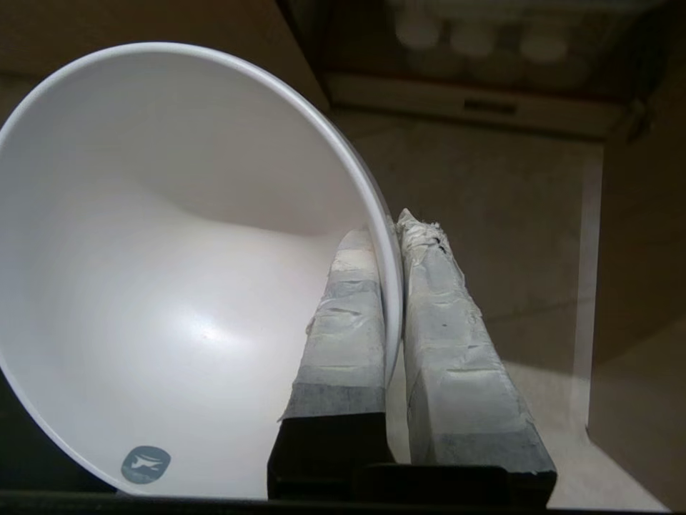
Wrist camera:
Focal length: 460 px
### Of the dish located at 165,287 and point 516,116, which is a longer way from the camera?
Point 516,116.

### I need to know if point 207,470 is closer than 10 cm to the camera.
No.

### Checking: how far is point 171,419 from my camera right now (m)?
About 0.145 m.

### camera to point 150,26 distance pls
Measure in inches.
About 21.4 in.

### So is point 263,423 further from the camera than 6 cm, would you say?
Yes.

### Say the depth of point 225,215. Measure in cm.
About 16.0 cm.

